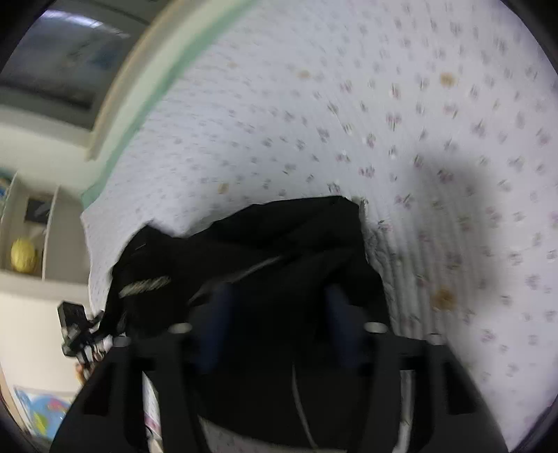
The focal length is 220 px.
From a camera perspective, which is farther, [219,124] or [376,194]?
[219,124]

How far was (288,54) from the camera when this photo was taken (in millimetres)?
314

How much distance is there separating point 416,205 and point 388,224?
39 mm

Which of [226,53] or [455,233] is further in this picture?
[226,53]

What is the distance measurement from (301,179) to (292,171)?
2.2cm

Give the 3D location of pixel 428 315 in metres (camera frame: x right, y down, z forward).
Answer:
(0.147, 0.080, 0.157)

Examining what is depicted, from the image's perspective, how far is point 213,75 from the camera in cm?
44.9

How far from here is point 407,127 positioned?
196 millimetres

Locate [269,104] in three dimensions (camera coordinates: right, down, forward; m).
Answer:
(-0.013, -0.230, 0.338)

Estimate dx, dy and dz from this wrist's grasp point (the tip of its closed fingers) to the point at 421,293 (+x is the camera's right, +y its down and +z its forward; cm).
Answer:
(13.9, 2.3, 3.9)

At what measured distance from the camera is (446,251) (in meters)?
0.16

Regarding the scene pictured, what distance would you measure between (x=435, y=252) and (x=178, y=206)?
498mm

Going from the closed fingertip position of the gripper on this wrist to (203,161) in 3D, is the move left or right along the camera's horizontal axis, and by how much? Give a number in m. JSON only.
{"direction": "left", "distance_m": 0.161}

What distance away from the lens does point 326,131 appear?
0.881 ft

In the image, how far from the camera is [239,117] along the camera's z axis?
382 mm

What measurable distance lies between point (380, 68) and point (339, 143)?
13.9 centimetres

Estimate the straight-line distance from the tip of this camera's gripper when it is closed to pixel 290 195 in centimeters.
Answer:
18.7

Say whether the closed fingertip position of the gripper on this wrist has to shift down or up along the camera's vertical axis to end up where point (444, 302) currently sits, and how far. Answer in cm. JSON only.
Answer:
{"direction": "down", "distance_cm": 3.0}

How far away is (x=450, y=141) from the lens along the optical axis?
16.1cm

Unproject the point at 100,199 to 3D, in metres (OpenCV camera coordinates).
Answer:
(-1.027, -0.194, 0.927)

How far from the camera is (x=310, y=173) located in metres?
0.28

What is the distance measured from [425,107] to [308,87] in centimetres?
19.0

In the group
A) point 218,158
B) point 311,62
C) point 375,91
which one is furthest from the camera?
point 218,158

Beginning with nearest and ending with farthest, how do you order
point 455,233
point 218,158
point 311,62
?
point 455,233
point 311,62
point 218,158

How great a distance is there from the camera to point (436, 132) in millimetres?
171

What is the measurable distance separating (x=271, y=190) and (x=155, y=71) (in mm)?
727

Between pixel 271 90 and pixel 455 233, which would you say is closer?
pixel 455 233
